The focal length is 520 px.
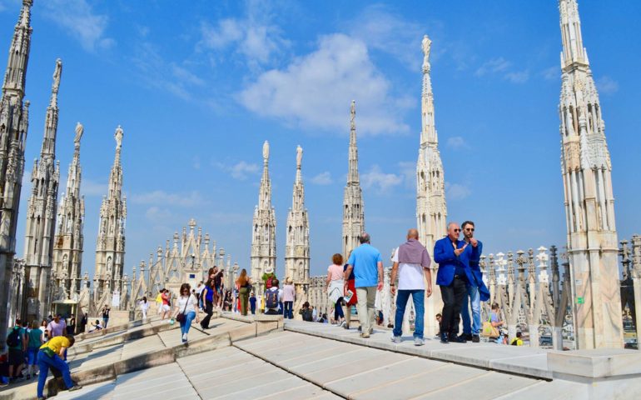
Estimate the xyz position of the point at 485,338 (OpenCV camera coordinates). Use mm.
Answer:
(4502, 3777, 14039)

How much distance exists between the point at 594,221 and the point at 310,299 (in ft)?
74.9

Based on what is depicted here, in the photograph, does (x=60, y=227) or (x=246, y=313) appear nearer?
(x=246, y=313)

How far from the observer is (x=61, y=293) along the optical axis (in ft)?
113

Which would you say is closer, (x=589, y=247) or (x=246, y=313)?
(x=589, y=247)

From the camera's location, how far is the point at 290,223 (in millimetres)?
39938

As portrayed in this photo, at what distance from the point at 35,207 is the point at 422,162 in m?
19.8

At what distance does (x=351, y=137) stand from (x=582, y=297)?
26.2 meters

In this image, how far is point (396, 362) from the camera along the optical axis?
6.39m

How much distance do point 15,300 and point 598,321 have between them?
23.3 metres

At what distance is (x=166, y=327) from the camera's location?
1870 centimetres

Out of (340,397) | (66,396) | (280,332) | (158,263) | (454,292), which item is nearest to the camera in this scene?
(340,397)

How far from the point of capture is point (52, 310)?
31.9 meters

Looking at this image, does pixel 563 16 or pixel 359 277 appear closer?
pixel 359 277

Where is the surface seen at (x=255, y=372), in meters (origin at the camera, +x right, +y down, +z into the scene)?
(-0.97, 2.56, 7.63)

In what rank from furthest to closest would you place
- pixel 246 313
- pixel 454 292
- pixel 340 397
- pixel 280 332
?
pixel 246 313, pixel 280 332, pixel 454 292, pixel 340 397

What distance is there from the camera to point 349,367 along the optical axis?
6.57 meters

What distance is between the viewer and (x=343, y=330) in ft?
33.9

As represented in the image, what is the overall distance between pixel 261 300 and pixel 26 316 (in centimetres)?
1105

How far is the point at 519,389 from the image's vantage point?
4.40m

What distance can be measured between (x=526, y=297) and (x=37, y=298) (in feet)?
72.5

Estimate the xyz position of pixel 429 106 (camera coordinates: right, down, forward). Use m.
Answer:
(4.01, -3.46, 19.02)

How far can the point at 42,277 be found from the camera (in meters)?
25.9
